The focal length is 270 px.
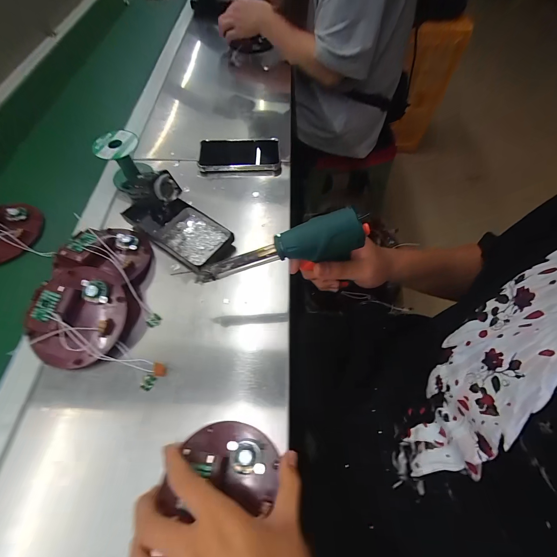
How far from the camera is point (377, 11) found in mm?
554

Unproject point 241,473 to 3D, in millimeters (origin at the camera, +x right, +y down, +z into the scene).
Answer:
(-36, 191, 265)

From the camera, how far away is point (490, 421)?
7.63 inches

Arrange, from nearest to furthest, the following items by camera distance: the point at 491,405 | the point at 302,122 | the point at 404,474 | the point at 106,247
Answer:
the point at 491,405 < the point at 404,474 < the point at 106,247 < the point at 302,122

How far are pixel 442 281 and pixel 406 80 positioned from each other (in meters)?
0.731

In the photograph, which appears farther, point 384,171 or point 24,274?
point 384,171

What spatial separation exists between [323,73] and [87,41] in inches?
40.54

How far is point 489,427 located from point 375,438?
0.531ft

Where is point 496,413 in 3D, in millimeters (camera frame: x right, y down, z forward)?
(154, 96, 191)

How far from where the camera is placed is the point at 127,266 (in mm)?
368

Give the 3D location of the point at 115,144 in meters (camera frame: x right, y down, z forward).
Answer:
(-0.259, -0.212, 0.429)

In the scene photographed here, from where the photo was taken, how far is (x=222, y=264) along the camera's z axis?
284 mm

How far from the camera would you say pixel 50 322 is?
317 millimetres

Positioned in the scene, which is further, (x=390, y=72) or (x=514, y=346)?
(x=390, y=72)

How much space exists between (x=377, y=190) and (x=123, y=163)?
1.118m

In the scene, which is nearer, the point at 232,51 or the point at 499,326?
the point at 499,326

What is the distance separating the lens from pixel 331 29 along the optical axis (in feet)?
1.845

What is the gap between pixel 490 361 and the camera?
21.0 cm

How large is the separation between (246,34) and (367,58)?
309mm

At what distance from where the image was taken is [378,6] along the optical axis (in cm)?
54.8

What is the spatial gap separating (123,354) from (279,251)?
0.770 feet

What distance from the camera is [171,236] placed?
406 millimetres

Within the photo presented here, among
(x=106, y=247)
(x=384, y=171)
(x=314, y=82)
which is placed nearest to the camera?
(x=106, y=247)
